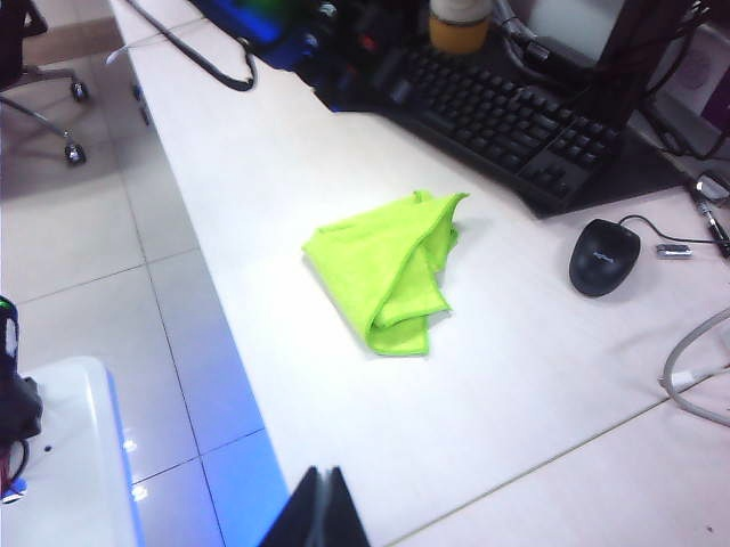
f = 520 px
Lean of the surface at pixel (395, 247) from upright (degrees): 75°
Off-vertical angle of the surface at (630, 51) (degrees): 2°
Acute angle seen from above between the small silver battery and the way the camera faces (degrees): 89°
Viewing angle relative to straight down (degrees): 38°
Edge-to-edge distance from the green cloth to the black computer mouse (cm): 12 cm
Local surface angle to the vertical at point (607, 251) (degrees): 85°
